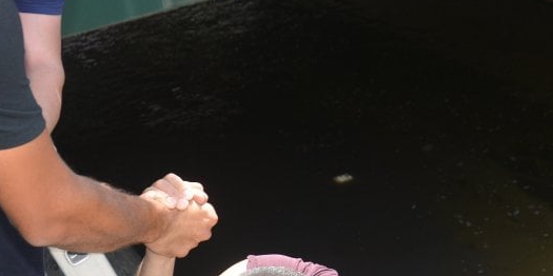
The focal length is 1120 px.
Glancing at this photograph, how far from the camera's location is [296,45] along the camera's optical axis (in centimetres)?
948

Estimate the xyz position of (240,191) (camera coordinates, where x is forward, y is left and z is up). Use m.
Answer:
(7.09, 0.22, -0.34)

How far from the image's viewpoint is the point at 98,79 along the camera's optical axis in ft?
30.2

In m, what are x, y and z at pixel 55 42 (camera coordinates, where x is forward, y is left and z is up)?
(3.05, 0.59, 0.25)

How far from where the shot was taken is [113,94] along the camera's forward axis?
8856mm

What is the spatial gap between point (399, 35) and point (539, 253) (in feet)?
12.1

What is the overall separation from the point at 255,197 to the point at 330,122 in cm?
116

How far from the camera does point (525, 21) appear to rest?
9.29 meters

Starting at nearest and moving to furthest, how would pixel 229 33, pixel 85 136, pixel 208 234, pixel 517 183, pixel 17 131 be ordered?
1. pixel 17 131
2. pixel 208 234
3. pixel 517 183
4. pixel 85 136
5. pixel 229 33

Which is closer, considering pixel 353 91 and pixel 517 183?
pixel 517 183

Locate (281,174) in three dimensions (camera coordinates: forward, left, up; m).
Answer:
(7.27, -0.04, -0.24)

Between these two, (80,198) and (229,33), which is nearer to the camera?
(80,198)

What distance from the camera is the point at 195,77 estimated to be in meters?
9.05

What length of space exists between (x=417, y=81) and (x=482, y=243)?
242 cm

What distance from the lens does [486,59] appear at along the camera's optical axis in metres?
8.65

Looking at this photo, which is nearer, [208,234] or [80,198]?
[80,198]

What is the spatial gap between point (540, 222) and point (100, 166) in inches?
117

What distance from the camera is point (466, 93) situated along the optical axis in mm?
8091

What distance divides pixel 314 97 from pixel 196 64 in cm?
137

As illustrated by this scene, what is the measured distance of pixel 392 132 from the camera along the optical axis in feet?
25.1

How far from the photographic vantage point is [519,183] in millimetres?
6780

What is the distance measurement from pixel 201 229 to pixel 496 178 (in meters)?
4.81

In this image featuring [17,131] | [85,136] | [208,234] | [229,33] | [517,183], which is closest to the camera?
[17,131]
